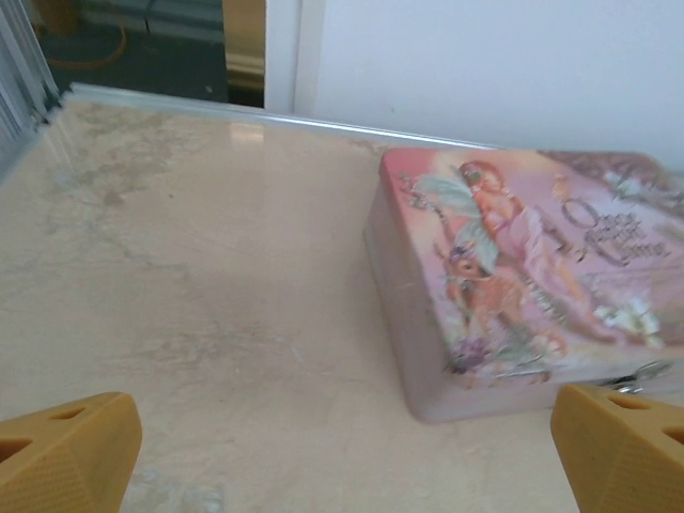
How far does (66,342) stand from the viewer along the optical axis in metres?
0.271

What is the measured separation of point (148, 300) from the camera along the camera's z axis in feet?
0.978

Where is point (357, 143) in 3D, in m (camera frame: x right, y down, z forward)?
(0.021, -0.118, 0.447)

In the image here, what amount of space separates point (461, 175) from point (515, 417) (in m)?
0.172

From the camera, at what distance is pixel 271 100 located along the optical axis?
1.756ft

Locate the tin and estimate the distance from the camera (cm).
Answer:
[513, 289], 24.3 cm

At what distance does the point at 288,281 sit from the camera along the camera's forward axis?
32.5cm

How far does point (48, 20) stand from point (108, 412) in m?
2.271

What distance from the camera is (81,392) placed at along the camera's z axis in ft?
0.829

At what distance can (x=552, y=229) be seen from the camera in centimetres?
28.0

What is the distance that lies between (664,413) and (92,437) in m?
0.106

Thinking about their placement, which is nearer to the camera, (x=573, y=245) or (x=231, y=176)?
(x=573, y=245)

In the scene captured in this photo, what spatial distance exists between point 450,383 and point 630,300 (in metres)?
0.129

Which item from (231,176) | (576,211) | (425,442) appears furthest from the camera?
(231,176)

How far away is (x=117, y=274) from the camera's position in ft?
1.009

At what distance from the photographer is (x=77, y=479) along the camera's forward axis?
0.244 ft

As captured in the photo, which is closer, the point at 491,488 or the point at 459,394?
the point at 459,394

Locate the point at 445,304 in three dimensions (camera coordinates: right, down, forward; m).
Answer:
(0.059, 0.028, 0.228)
